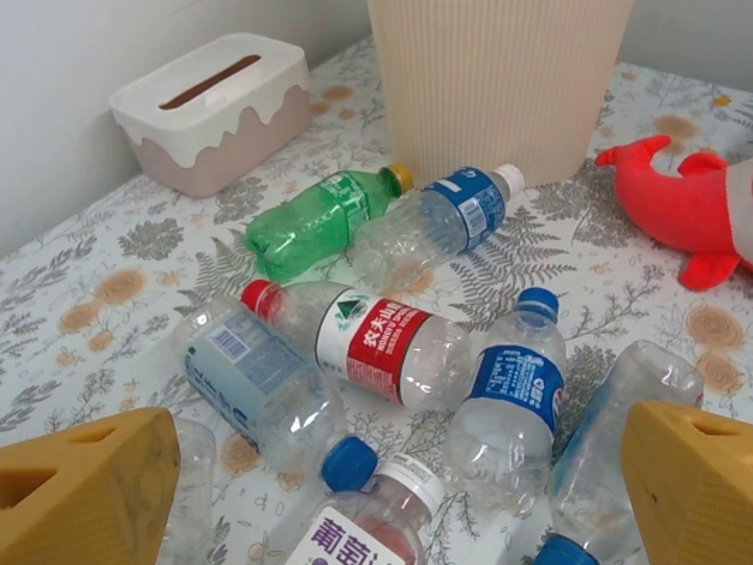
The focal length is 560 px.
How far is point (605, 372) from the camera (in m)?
0.40
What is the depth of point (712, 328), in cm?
41.7
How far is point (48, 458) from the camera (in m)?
0.07
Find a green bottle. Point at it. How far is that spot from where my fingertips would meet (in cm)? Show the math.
Where the fingertips would meet: at (399, 433), depth ≈ 9.3 cm
Green bottle: at (312, 216), depth ≈ 45.7 cm
Ahead = object depth − fingertip depth = 45.7 − 9.3 = 36.4 cm
Right of the fingertips ≈ -6.3 cm
Down from the fingertips ≈ -4.3 cm
Total distance = √(ahead² + right² + down²) = √(36.4² + (-6.3)² + (-4.3)²) = 37.2 cm
